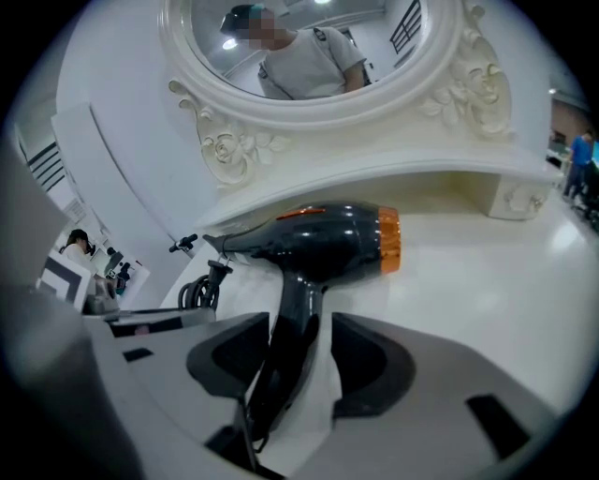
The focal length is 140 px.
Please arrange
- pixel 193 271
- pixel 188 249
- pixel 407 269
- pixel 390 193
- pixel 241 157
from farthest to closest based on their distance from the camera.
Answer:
pixel 188 249 → pixel 193 271 → pixel 241 157 → pixel 390 193 → pixel 407 269

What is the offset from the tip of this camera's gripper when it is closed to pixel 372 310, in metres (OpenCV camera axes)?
(0.080, 0.018, 0.021)

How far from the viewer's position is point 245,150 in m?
0.26

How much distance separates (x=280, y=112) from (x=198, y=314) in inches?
12.08

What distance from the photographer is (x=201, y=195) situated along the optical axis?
392mm

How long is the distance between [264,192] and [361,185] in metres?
0.14

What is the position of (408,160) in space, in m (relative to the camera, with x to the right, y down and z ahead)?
(0.119, -0.089, 0.121)

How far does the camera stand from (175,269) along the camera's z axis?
681 mm

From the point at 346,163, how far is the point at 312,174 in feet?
0.17

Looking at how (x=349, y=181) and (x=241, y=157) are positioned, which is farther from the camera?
(x=241, y=157)

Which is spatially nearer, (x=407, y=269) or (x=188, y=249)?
(x=407, y=269)

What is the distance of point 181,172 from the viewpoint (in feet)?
1.13

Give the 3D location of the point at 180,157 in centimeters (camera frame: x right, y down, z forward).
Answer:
(-35.7, -24.7, 30.6)

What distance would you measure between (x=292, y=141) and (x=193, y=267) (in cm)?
40.4

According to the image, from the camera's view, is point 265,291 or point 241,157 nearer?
point 265,291

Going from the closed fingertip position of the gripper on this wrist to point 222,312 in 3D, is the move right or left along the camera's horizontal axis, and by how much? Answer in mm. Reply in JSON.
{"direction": "left", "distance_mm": 117}

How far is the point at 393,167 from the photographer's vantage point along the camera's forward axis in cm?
12.8

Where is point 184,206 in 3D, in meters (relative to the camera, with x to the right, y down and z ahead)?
(-0.453, -0.136, 0.454)

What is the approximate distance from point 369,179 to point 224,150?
286mm

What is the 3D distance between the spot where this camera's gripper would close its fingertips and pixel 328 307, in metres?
0.06

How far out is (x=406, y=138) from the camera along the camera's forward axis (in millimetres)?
169

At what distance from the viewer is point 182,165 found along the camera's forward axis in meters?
0.33

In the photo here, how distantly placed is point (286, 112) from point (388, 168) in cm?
18.6

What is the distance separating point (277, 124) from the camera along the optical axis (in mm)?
202

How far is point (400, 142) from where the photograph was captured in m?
0.18

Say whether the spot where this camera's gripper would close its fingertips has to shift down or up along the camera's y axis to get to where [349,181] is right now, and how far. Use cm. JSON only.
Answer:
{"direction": "up", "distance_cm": 12.2}

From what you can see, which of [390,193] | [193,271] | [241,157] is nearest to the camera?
[390,193]
